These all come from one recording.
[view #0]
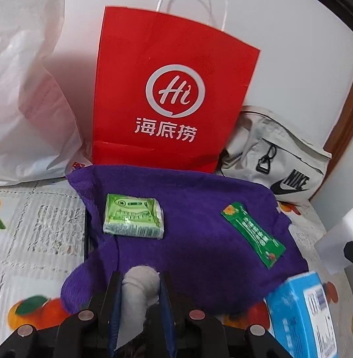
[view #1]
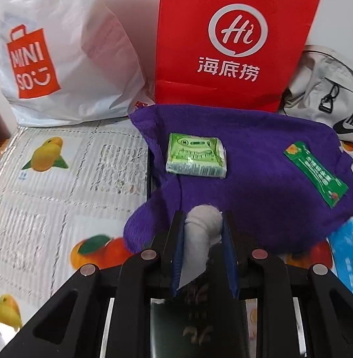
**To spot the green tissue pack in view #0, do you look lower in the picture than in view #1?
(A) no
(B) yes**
B

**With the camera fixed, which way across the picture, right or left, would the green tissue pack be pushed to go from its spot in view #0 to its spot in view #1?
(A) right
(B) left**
A

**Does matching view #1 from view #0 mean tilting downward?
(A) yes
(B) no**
A

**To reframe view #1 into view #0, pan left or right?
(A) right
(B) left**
A

